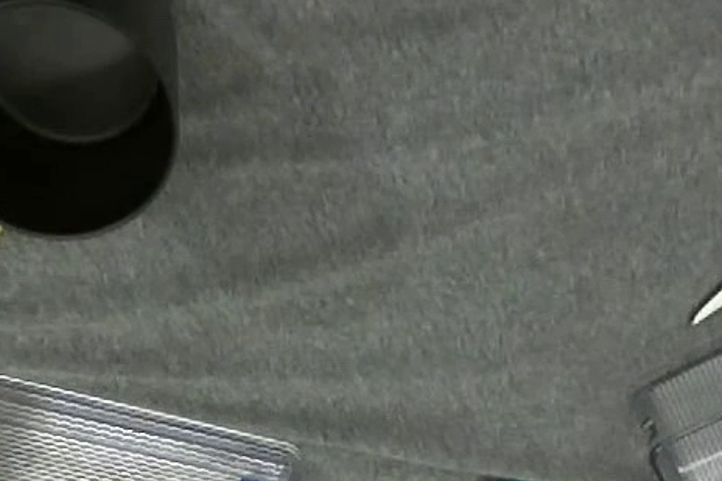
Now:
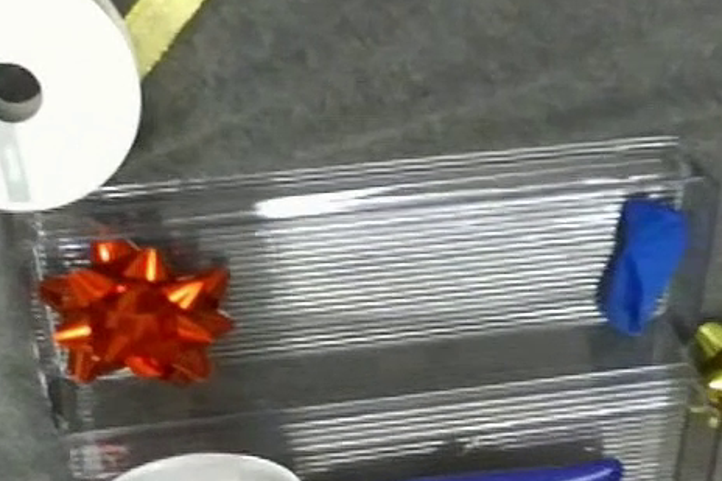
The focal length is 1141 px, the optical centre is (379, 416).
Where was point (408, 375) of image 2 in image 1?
out of view
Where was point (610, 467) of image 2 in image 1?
out of view
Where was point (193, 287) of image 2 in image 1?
out of view
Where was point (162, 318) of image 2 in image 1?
out of view
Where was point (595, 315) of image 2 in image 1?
out of view
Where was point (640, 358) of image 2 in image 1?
out of view
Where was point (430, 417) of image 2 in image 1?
out of view
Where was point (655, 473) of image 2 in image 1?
out of view
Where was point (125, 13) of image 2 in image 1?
out of view
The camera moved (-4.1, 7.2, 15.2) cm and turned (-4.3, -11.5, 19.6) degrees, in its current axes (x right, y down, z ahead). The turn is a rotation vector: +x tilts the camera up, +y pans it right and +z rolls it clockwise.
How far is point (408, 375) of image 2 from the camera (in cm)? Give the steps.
In image 1: out of view, so can't triangulate
Depth by eye ≈ 47.6 cm
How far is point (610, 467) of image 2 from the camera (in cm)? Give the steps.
In image 1: out of view, so can't triangulate
Depth by eye ≈ 46.4 cm
